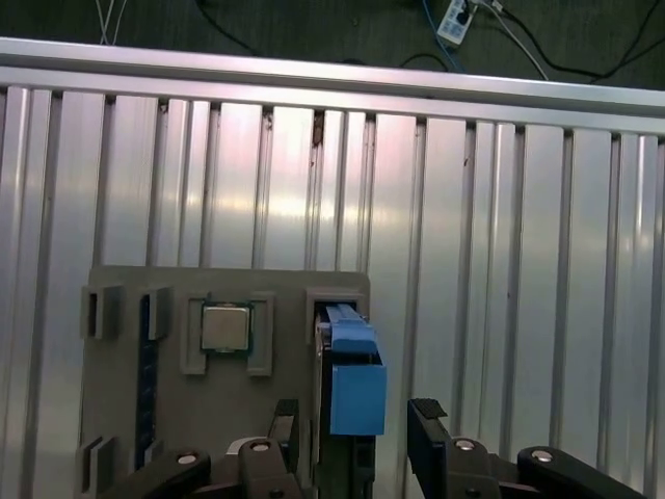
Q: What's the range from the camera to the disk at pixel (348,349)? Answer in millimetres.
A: 154 millimetres
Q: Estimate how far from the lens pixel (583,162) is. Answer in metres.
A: 0.328 metres
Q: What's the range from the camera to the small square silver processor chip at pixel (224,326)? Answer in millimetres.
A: 291 millimetres
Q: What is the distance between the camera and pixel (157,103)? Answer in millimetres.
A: 314 millimetres
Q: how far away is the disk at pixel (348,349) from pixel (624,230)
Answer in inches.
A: 11.5 inches
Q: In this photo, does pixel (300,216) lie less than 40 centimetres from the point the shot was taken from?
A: yes
